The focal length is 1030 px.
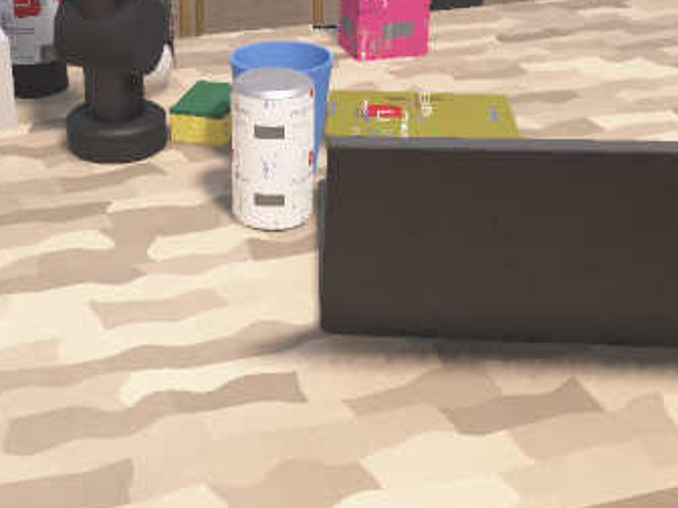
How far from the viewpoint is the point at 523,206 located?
1.906ft

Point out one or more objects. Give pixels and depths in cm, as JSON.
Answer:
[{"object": "sponge", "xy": [202, 115], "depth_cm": 97.8}, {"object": "book", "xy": [420, 115], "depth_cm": 102.8}]

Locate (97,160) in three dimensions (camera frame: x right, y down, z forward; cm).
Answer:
(-22.5, -8.7, 94.2)

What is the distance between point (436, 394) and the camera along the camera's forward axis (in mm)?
668

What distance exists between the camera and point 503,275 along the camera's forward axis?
647 mm

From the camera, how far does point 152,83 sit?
1089mm

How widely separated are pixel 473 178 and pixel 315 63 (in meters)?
0.41

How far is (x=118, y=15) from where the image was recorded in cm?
88.9

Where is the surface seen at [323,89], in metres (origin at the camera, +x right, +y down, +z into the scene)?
(-0.013, -0.143, 0.892)

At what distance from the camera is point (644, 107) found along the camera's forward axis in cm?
111.2

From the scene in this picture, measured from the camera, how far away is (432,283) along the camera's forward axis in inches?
25.85

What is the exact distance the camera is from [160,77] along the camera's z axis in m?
1.09
